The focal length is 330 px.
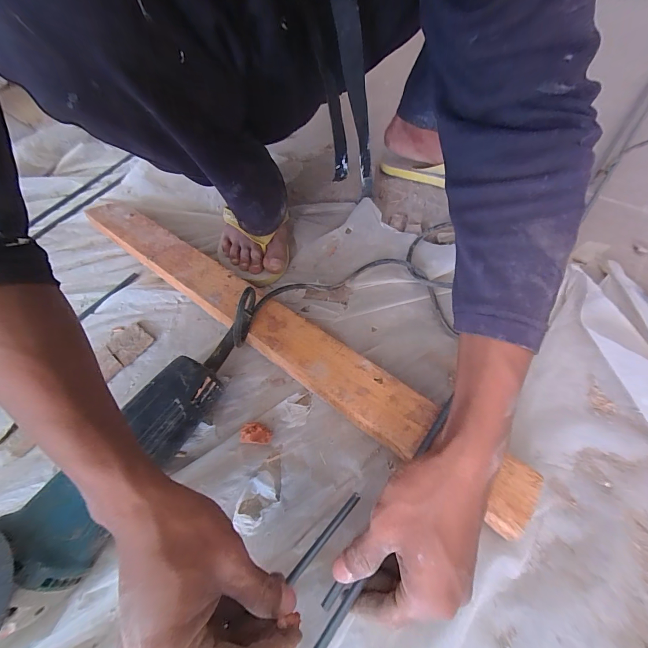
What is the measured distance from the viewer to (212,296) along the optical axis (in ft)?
1.281

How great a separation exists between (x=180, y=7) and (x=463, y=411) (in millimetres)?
283

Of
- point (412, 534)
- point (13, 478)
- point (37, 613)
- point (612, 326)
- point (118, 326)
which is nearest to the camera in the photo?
point (412, 534)

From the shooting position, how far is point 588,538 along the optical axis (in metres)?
0.258

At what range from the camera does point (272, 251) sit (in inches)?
17.21

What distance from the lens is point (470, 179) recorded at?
228 millimetres

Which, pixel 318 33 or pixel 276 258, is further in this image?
pixel 276 258

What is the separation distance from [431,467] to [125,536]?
17.6 cm

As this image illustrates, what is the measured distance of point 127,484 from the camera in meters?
0.187

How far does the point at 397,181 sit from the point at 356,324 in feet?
0.995

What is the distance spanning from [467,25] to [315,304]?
275 mm

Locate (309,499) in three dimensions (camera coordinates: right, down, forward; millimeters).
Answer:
(-13, 154, 289)

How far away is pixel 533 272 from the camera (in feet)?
0.643

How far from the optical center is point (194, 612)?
0.165m

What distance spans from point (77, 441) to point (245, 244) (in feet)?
1.014

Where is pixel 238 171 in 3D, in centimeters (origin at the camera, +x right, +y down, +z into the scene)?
(-7.8, -13.9, 29.9)

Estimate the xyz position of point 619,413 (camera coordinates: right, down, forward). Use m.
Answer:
(0.280, 0.085, 0.311)

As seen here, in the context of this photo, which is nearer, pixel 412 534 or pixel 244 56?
pixel 412 534

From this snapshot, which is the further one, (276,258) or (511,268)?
(276,258)

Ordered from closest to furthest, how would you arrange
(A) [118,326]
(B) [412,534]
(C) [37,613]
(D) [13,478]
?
(B) [412,534] → (C) [37,613] → (D) [13,478] → (A) [118,326]

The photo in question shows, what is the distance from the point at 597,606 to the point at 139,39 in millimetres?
461

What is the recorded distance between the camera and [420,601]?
17.9cm

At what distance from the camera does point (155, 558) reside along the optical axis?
17.0 cm
